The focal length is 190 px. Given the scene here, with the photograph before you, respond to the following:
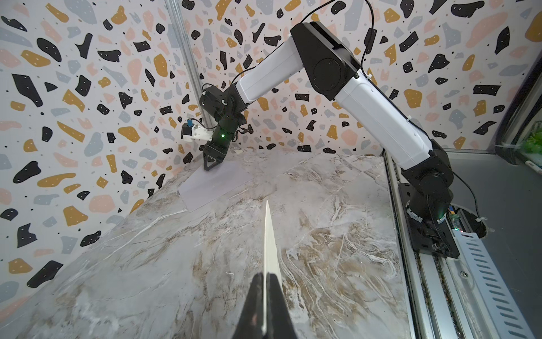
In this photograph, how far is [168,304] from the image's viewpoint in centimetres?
35.4

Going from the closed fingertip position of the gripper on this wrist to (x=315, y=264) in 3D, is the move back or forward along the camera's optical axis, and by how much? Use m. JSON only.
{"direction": "forward", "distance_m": 0.281}

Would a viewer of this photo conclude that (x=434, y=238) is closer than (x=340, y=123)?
Yes

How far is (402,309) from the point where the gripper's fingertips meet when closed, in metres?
0.331

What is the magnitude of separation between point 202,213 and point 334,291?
0.373m

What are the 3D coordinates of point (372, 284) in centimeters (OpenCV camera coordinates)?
(18.6, 17.3, 33.5)

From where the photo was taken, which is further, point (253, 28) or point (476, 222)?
point (253, 28)

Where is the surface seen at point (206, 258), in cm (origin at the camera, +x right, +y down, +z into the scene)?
(-13.4, 16.4, 41.8)

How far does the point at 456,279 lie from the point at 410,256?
6.7 centimetres

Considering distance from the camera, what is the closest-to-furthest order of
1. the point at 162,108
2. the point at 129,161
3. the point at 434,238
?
the point at 434,238 < the point at 129,161 < the point at 162,108

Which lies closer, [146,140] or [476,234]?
[476,234]

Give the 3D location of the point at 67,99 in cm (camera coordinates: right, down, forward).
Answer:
(-47.4, -17.7, 45.0)

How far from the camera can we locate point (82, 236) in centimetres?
50.0

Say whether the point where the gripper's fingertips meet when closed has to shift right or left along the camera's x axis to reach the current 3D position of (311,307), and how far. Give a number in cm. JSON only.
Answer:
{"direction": "right", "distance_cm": 7.5}

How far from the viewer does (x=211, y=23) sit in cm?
66.8

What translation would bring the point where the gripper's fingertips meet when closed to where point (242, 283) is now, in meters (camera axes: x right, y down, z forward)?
(-0.046, 0.137, 0.271)

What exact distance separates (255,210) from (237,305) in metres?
0.218

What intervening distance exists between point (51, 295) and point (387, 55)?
1002 millimetres

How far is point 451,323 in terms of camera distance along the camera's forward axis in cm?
27.9

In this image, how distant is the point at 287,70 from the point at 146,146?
1.710 feet

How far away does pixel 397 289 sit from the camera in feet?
1.059

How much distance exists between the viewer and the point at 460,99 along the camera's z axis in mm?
550

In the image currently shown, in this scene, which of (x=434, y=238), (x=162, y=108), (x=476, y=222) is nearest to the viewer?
(x=434, y=238)

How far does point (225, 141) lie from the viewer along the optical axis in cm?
57.9

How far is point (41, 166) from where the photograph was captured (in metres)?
0.422

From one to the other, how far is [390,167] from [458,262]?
0.292 m

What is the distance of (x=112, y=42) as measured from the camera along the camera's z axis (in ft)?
1.707
